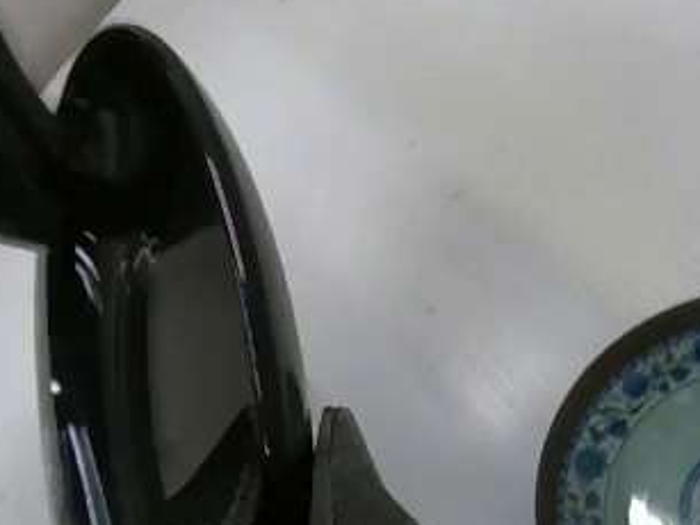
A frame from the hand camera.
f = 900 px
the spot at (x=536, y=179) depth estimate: 0.411 m
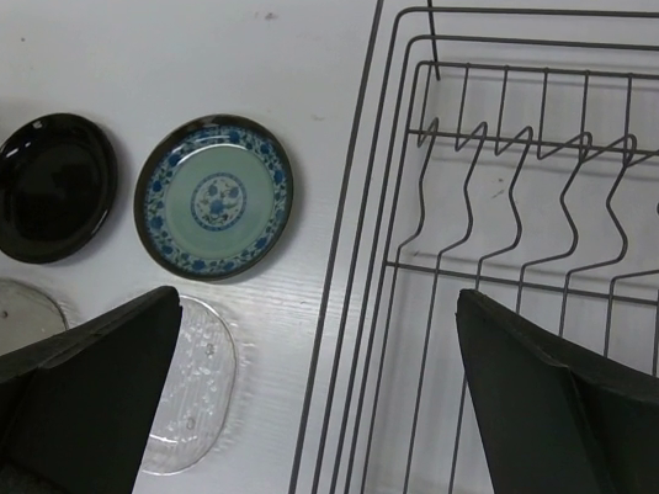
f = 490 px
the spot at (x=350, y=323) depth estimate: 0.396 m
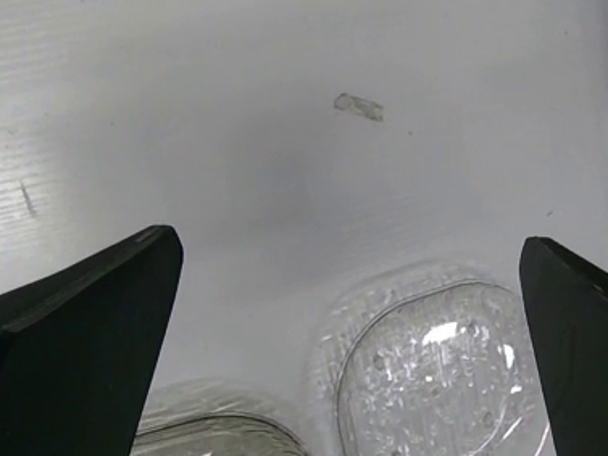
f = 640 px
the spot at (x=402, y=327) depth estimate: 0.380 m
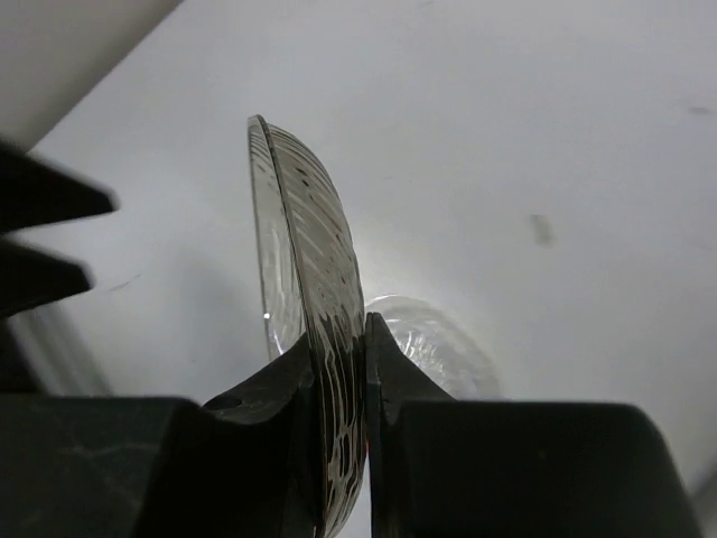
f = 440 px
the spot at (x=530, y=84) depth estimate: 0.419 m
